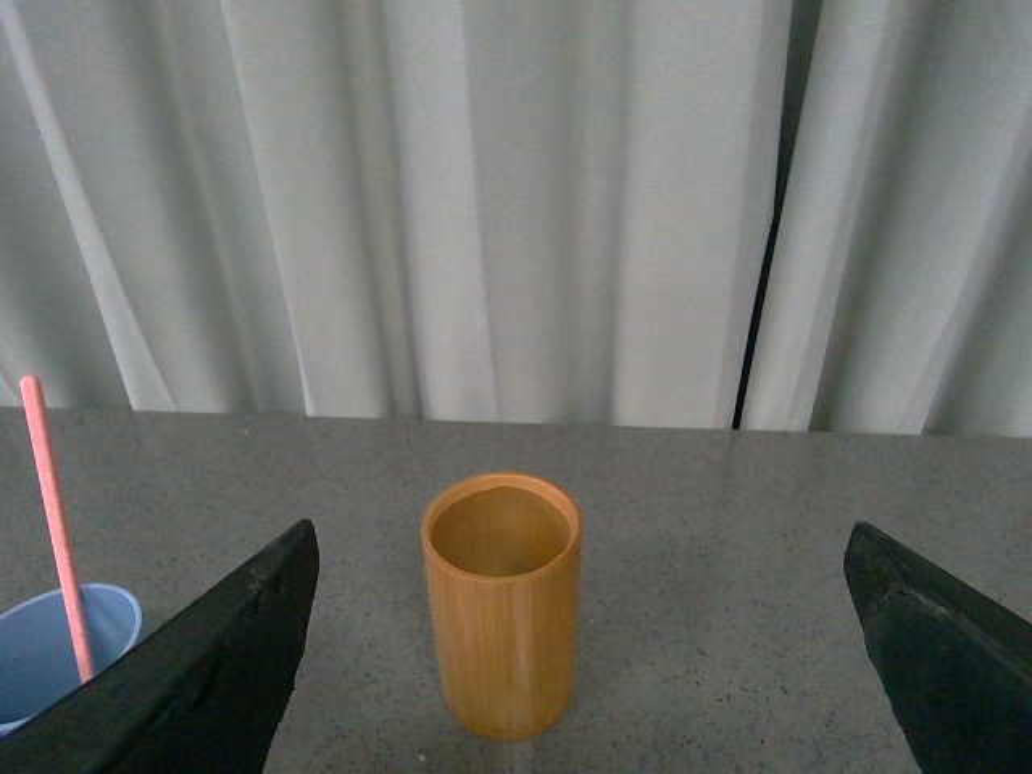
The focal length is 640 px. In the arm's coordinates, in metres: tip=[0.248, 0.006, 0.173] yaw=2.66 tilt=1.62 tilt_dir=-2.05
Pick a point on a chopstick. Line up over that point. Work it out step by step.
Chopstick: pixel (57, 523)
Where the gripper would land: below the image
Gap right in the image ≈ -0.239 m
Gap up in the image ≈ 0.171 m
Image right, in the arm's axes = (cos(yaw), sin(yaw)) = (cos(2.66), sin(2.66)) = (-0.886, 0.463)
Image up, in the arm's axes = (-sin(yaw), cos(yaw)) = (-0.463, -0.886)
Move = gap right × image right + gap up × image up = -0.239 × (-0.886, 0.463) + 0.171 × (-0.463, -0.886) = (0.133, -0.262) m
Target = tip + move = (0.248, 0.006) + (0.133, -0.262) = (0.381, -0.256) m
Distance to move = √(0.133² + (-0.262)²) = 0.294 m
Already lined up (within 0.02 m)? 0.294 ≥ 0.02, so no
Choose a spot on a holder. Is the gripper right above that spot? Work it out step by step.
Holder: pixel (502, 605)
Where the gripper would land: below the image
Gap right in the image ≈ -0.019 m
Gap up in the image ≈ 0.142 m
Image right, in the arm's axes = (cos(yaw), sin(yaw)) = (cos(2.66), sin(2.66)) = (-0.886, 0.463)
Image up, in the arm's axes = (-sin(yaw), cos(yaw)) = (-0.463, -0.886)
Move = gap right × image right + gap up × image up = -0.019 × (-0.886, 0.463) + 0.142 × (-0.463, -0.886) = (-0.049, -0.135) m
Target = tip + move = (0.248, 0.006) + (-0.049, -0.135) = (0.199, -0.129) m
Distance to move = √((-0.049)² + (-0.135)²) = 0.144 m
Lined up (within 0.02 m)? 0.144 ≥ 0.02, so no
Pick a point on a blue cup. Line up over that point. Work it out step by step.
Blue cup: pixel (65, 647)
Where the gripper would land: below the image
Gap right in the image ≈ -0.247 m
Gap up in the image ≈ 0.153 m
Image right, in the arm's axes = (cos(yaw), sin(yaw)) = (cos(2.66), sin(2.66)) = (-0.886, 0.463)
Image up, in the arm's axes = (-sin(yaw), cos(yaw)) = (-0.463, -0.886)
Move = gap right × image right + gap up × image up = -0.247 × (-0.886, 0.463) + 0.153 × (-0.463, -0.886) = (0.148, -0.250) m
Target = tip + move = (0.248, 0.006) + (0.148, -0.250) = (0.396, -0.244) m
Distance to move = √(0.148² + (-0.250)²) = 0.291 m
Already lined up (within 0.02 m)? 0.291 ≥ 0.02, so no
